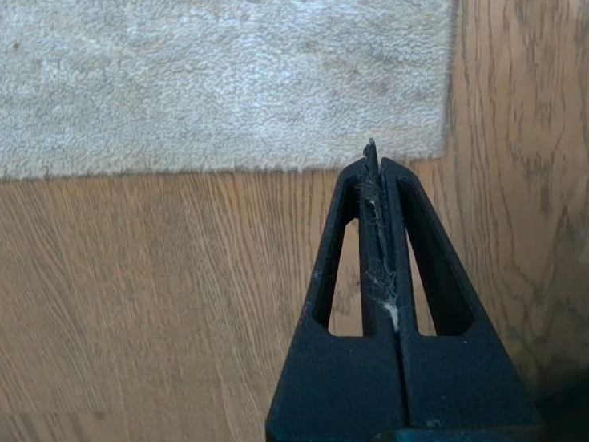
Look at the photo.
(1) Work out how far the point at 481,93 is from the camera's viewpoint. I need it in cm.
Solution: 40.8 centimeters.
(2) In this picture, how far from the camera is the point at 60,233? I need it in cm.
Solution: 50.5 centimeters.
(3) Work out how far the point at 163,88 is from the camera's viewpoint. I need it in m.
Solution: 0.420 meters.
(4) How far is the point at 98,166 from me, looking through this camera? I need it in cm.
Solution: 45.8 centimeters.
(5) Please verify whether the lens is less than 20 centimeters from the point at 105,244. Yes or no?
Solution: No.
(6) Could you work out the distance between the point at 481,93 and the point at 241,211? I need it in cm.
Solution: 23.0 centimeters.
